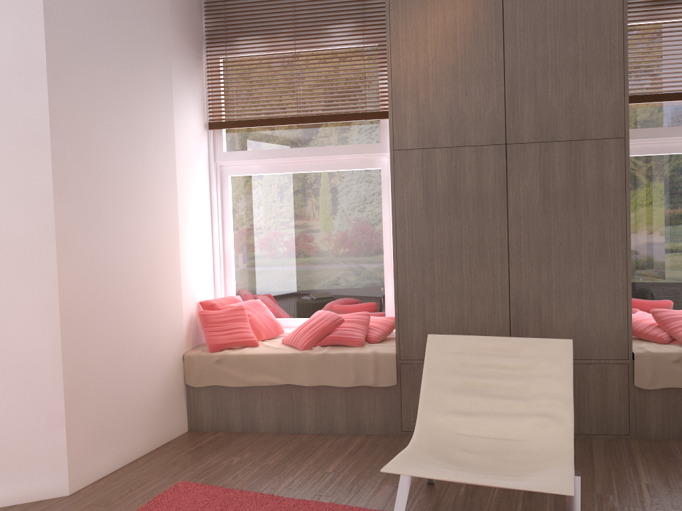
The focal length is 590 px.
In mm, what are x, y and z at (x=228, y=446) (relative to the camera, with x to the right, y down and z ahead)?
(-699, 1181, 3657)

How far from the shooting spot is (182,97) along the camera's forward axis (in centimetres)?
402

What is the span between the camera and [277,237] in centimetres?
455

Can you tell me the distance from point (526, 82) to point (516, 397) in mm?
1898

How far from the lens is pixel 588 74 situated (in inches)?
137

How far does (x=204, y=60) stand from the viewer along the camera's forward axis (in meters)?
4.44

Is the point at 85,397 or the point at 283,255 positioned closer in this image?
the point at 85,397

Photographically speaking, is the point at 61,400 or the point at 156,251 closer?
the point at 61,400

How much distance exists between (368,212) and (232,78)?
142cm

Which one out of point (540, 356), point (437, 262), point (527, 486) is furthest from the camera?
point (437, 262)

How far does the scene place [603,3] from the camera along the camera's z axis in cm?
346

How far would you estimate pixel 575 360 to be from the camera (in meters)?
3.57

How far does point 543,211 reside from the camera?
3559 mm

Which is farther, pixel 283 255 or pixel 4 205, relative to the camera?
pixel 283 255

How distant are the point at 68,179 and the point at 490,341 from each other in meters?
2.30

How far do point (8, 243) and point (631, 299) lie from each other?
342 centimetres

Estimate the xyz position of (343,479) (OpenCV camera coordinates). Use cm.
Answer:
(1, 118, 311)

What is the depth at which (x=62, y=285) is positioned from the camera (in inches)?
118

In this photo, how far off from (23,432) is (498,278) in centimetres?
273

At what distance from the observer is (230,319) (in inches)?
161

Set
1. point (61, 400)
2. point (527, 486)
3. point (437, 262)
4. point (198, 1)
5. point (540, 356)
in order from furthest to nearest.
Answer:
point (198, 1) > point (437, 262) > point (61, 400) > point (540, 356) > point (527, 486)

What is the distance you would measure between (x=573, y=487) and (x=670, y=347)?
1.90 m

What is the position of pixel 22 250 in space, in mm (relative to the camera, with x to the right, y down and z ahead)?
(-1573, -25, 2921)
